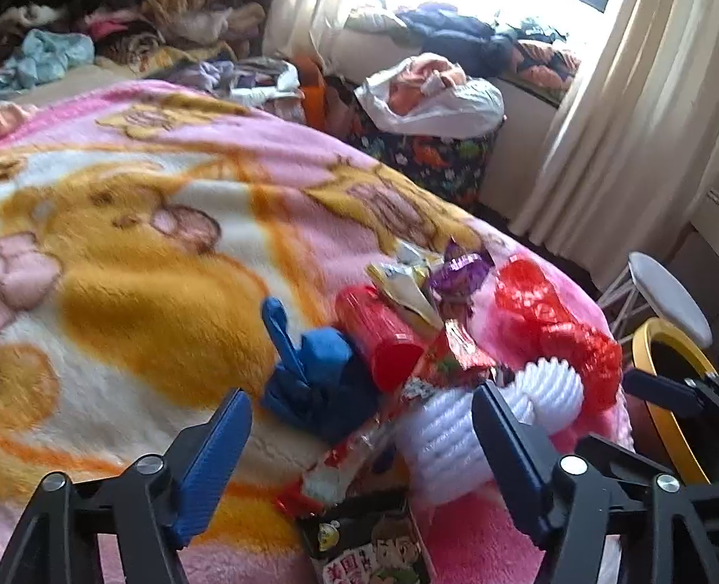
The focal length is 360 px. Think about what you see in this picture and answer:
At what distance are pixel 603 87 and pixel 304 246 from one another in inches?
51.06

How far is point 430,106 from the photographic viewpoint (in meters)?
1.015

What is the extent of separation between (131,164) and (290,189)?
0.602 feet

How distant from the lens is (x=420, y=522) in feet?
0.420

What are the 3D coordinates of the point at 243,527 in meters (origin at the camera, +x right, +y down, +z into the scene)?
(-0.049, 0.099, 0.123)

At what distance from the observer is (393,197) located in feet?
1.161

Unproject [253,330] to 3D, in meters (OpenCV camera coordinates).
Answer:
(-0.059, 0.021, 0.194)

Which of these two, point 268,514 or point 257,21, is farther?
point 257,21

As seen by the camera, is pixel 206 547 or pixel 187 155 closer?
pixel 206 547

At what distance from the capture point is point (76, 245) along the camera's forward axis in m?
0.214

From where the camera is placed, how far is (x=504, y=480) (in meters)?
0.080

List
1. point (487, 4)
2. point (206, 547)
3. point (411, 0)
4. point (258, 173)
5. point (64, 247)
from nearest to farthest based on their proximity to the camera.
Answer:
point (206, 547) < point (64, 247) < point (258, 173) < point (487, 4) < point (411, 0)

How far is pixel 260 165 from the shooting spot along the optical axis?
359 mm

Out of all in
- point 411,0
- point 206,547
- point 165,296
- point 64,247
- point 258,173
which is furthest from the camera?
point 411,0

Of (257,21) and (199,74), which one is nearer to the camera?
(199,74)

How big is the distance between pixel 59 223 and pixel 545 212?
57.06 inches

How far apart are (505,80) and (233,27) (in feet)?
3.958

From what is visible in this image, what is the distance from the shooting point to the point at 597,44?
2.733ft

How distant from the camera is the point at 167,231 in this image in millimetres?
246

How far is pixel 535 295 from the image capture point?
0.277 meters

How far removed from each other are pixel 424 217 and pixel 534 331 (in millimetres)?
162

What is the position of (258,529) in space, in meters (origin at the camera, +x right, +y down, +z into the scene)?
(-0.043, 0.099, 0.124)

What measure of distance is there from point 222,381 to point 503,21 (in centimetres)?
182.5
